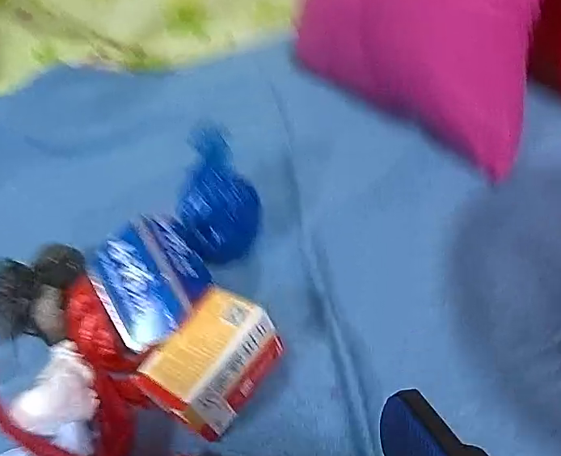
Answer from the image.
In terms of depth, which comes first from the camera: the spot at pixel (359, 116) or the spot at pixel (354, 215)?
The spot at pixel (354, 215).

Compared to the spot at pixel (219, 338), how much farther from the lens is the spot at pixel (363, 56)? No need to be exact. Say it as you would aloud.
One hundred eighty-three millimetres.

Is the spot at pixel (356, 251) less than 180 millimetres away from where the picture was taken? True or false?
False.

how far apart the spot at pixel (219, 338) and the spot at pixel (339, 187)
No need to be exact. Say it as you would aloud.
Two hundred thirteen millimetres.

